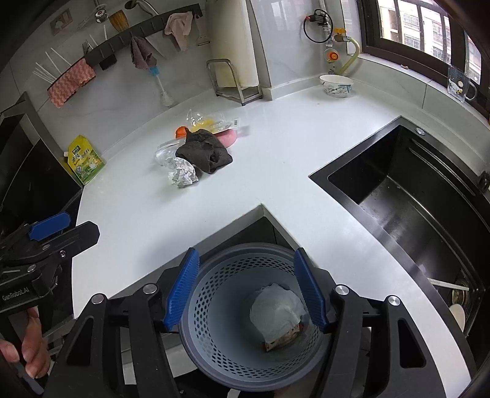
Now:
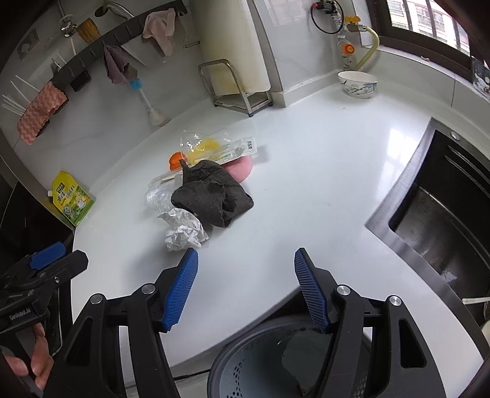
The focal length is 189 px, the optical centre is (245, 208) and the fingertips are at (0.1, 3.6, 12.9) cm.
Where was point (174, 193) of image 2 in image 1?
[178, 149]
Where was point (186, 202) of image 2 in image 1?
[186, 153]
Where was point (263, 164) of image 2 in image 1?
[245, 137]
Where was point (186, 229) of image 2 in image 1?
[184, 169]
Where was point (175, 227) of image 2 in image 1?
[176, 167]
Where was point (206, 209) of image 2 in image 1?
[199, 158]
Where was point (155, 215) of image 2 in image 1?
[159, 168]
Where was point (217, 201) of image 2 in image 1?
[207, 154]
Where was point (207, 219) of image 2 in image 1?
[199, 165]
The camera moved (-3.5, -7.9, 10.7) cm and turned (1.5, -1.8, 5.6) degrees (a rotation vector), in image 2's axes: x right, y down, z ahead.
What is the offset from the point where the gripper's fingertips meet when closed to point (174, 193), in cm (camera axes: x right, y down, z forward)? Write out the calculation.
In image 1: (178, 149)
Lens distortion: too large to triangulate
Depth by eye ≈ 26.0 cm
Right of the camera ≈ -10.4 cm
Down from the camera ≈ -2.2 cm
Offset = (right, down, depth) - fingertips = (-10.4, -2.2, 26.0) - (0.1, 3.6, 12.9) = (-10.5, -5.8, 13.1) cm
Between the fingers? no
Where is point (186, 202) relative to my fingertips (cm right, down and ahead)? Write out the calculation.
In image 1: (186, 153)
Lens distortion: too large to triangulate
Depth by eye ≈ 24.7 cm
Right of the camera ≈ -8.1 cm
Down from the camera ≈ -0.9 cm
Offset = (right, down, depth) - fingertips = (-8.1, -0.9, 24.7) - (0.1, 3.6, 12.9) = (-8.2, -4.5, 11.8) cm
Between the fingers? no
